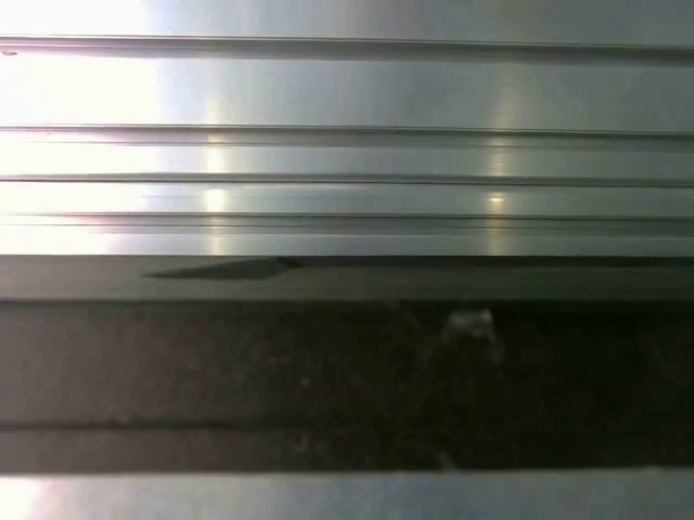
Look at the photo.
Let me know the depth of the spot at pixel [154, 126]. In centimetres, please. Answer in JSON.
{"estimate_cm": 19.1}
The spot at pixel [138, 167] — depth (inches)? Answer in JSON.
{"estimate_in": 7.6}
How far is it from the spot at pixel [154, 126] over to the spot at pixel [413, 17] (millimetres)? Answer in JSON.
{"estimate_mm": 125}
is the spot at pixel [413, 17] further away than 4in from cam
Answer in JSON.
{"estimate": true}
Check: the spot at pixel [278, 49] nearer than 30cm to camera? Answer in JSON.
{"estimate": true}
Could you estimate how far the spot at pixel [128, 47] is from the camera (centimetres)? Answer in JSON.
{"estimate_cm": 18.6}
